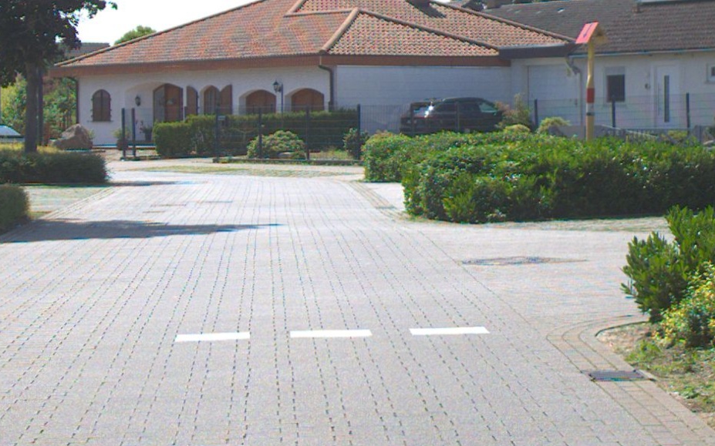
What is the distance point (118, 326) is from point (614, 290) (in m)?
4.19

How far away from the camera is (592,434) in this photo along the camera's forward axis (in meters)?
12.2

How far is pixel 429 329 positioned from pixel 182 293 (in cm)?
407

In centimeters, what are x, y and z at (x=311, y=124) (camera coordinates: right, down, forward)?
(-136, -287, 7718)

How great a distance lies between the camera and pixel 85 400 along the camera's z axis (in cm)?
1384

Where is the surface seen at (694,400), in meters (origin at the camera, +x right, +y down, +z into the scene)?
(1.69, 0.89, 13.35)

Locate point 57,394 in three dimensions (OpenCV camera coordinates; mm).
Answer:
(-1604, 910, 14111)

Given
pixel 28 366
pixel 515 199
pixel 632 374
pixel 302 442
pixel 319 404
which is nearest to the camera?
pixel 302 442

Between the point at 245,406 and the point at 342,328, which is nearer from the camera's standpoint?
the point at 245,406

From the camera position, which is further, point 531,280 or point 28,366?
point 531,280

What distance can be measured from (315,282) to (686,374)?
25.3 feet

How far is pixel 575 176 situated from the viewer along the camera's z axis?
3421 cm

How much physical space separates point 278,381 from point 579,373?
169cm

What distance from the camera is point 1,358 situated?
16.0 m

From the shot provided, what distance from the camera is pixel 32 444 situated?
12.1m

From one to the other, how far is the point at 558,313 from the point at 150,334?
291 cm

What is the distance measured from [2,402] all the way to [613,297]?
6949 millimetres

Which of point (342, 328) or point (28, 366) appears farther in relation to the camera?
point (342, 328)

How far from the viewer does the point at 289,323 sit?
1793cm

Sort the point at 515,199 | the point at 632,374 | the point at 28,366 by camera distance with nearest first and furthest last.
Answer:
1. the point at 632,374
2. the point at 28,366
3. the point at 515,199

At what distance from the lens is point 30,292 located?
72.2 ft

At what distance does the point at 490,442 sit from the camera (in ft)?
39.7

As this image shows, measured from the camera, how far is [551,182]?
1338 inches
